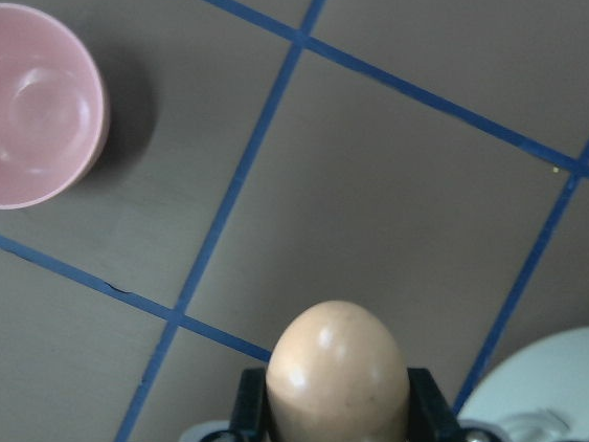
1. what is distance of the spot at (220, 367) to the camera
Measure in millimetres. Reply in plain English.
The spot at (220, 367) has a depth from the camera of 387 millimetres.
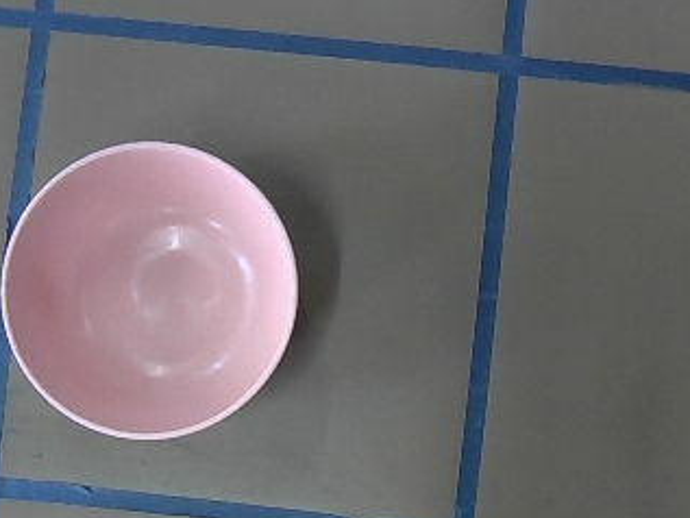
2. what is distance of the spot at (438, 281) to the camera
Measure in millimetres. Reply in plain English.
The spot at (438, 281) has a depth from the camera of 504 millimetres.
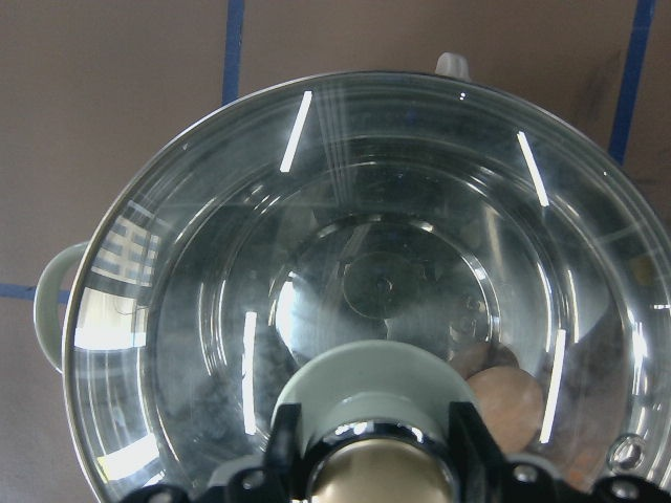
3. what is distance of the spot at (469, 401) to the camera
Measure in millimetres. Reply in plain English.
The spot at (469, 401) has a depth from the camera of 152 millimetres.
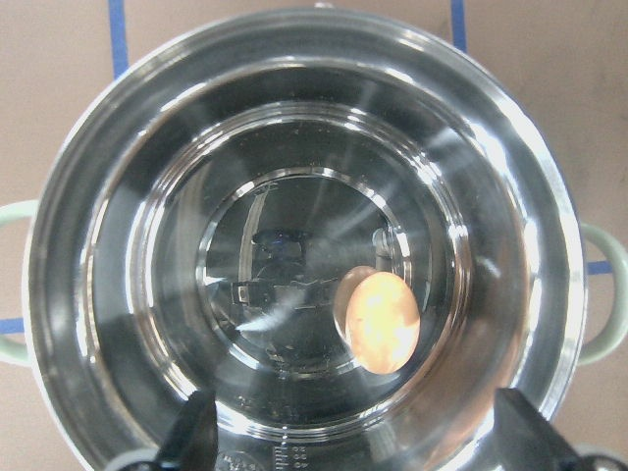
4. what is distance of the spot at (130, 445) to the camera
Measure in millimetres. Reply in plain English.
The spot at (130, 445) has a depth from the camera of 210 millimetres.
